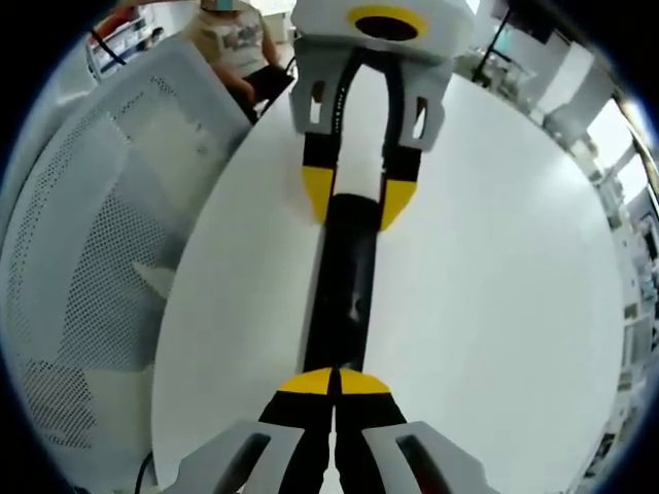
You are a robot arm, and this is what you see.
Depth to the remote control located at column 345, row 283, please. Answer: Roughly 14.0cm
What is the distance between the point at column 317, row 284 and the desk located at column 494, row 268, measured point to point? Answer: Roughly 16.8cm
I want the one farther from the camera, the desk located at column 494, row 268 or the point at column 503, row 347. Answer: The desk located at column 494, row 268
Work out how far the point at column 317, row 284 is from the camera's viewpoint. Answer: Roughly 14.8cm
